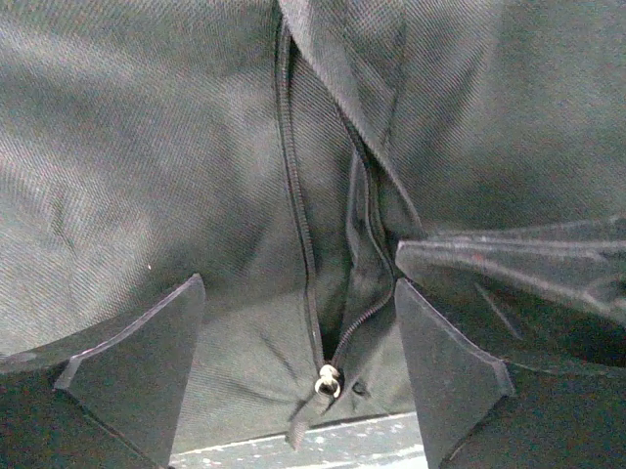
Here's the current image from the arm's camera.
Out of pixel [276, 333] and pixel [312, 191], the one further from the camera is pixel [276, 333].
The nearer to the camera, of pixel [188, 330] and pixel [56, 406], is pixel [56, 406].
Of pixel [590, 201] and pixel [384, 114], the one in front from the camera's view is pixel [384, 114].
